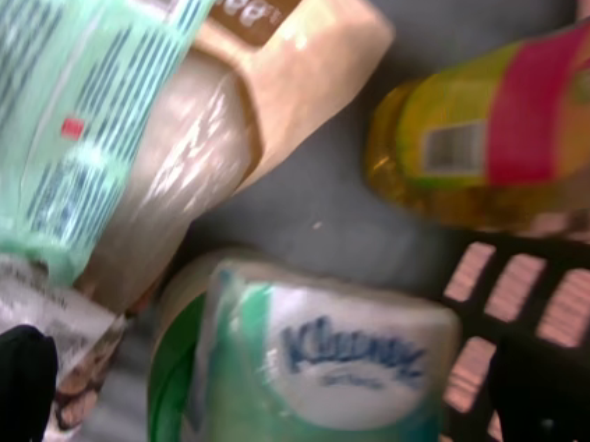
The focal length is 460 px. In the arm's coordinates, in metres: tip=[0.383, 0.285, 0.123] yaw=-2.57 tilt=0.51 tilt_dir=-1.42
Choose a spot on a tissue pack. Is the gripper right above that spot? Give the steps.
Tissue pack: pixel (320, 350)
Where the gripper would land: (258, 352)
Offset right in the image ≈ 0.008 m
Offset up in the image ≈ 0.005 m
Image right, in the arm's axes = (cos(yaw), sin(yaw)) = (cos(-2.57), sin(-2.57)) = (-0.841, -0.541)
Image up, in the arm's axes = (-sin(yaw), cos(yaw)) = (0.541, -0.841)
Move = offset right × image right + offset up × image up = 0.008 × (-0.841, -0.541) + 0.005 × (0.541, -0.841) = (-0.004, -0.009) m
Goal = tip + move = (0.383, 0.285) + (-0.004, -0.009) = (0.379, 0.276) m
Distance to move = √((-0.004)² + (-0.009)²) = 0.010 m
Lined up (within 0.02 m)? 0.010 < 0.02, so yes
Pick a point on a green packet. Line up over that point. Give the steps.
Green packet: pixel (11, 94)
Where the gripper would land: (258, 352)
Offset right in the image ≈ -0.059 m
Offset up in the image ≈ 0.059 m
Image right, in the arm's axes = (cos(yaw), sin(yaw)) = (cos(-2.57), sin(-2.57)) = (-0.841, -0.541)
Image up, in the arm's axes = (-sin(yaw), cos(yaw)) = (0.541, -0.841)
Move = offset right × image right + offset up × image up = -0.059 × (-0.841, -0.541) + 0.059 × (0.541, -0.841) = (0.082, -0.018) m
Goal = tip + move = (0.383, 0.285) + (0.082, -0.018) = (0.465, 0.267) m
Distance to move = √(0.082² + (-0.018)²) = 0.084 m
Lined up to begin with (within 0.02 m)? 0.084 ≥ 0.02, so no
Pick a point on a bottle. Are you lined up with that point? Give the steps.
Bottle: pixel (541, 106)
Where the gripper would land: (258, 352)
Offset right in the image ≈ 0.073 m
Offset up in the image ≈ 0.056 m
Image right, in the arm's axes = (cos(yaw), sin(yaw)) = (cos(-2.57), sin(-2.57)) = (-0.841, -0.541)
Image up, in the arm's axes = (-sin(yaw), cos(yaw)) = (0.541, -0.841)
Move = offset right × image right + offset up × image up = 0.073 × (-0.841, -0.541) + 0.056 × (0.541, -0.841) = (-0.031, -0.087) m
Goal = tip + move = (0.383, 0.285) + (-0.031, -0.087) = (0.352, 0.198) m
Distance to move = √((-0.031)² + (-0.087)²) = 0.092 m
Lined up (within 0.02 m)? 0.092 ≥ 0.02, so no
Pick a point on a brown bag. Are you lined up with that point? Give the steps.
Brown bag: pixel (296, 43)
Where the gripper would land: (258, 352)
Offset right in the image ≈ 0.031 m
Offset up in the image ≈ 0.092 m
Image right, in the arm's axes = (cos(yaw), sin(yaw)) = (cos(-2.57), sin(-2.57)) = (-0.841, -0.541)
Image up, in the arm's axes = (-sin(yaw), cos(yaw)) = (0.541, -0.841)
Move = offset right × image right + offset up × image up = 0.031 × (-0.841, -0.541) + 0.092 × (0.541, -0.841) = (0.024, -0.094) m
Goal = tip + move = (0.383, 0.285) + (0.024, -0.094) = (0.407, 0.191) m
Distance to move = √(0.024² + (-0.094)²) = 0.097 m
Lined up (within 0.02 m)? 0.097 ≥ 0.02, so no
